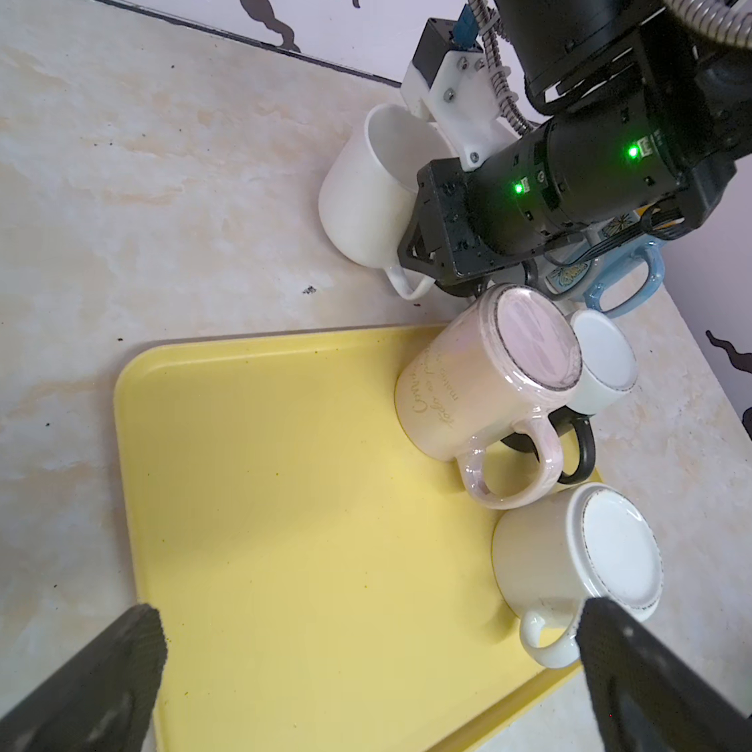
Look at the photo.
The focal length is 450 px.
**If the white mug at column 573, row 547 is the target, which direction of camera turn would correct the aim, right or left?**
right

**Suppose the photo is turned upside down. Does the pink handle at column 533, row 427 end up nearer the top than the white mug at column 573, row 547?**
no

